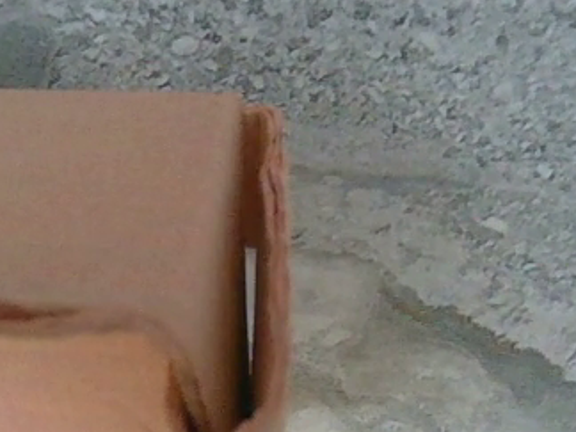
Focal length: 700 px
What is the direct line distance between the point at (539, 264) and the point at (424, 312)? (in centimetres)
The Euclidean distance from the point at (539, 264) to the point at (424, 312) measures 1.7 centimetres.
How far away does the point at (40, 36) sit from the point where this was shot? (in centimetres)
The point at (40, 36) sits 9.2 centimetres from the camera.
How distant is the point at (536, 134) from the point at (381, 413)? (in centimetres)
Taking depth into account, the point at (381, 413) and the point at (536, 134) are 4.7 centimetres apart.
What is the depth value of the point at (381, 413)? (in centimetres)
The distance between the lens and the point at (381, 413) is 10.8 centimetres.
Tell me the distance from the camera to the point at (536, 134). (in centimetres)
The range from the camera to the point at (536, 134) is 9.4 centimetres.
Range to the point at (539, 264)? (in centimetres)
Along the camera's viewing axis, the point at (539, 264) is 10.0 centimetres out.
